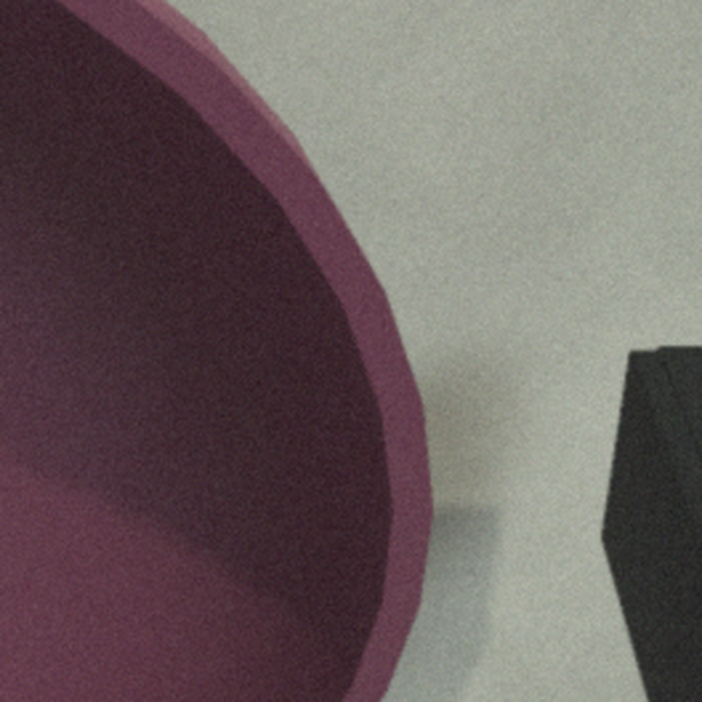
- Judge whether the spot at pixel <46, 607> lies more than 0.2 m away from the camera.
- No
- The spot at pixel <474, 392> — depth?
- The spot at pixel <474, 392> sits about 15 cm away.
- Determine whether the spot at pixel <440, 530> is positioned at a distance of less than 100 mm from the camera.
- No
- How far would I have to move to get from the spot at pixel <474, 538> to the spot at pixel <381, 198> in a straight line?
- About 5 cm.
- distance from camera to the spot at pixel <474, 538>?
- 16 cm, roughly.
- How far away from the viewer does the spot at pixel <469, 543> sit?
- Roughly 16 cm.
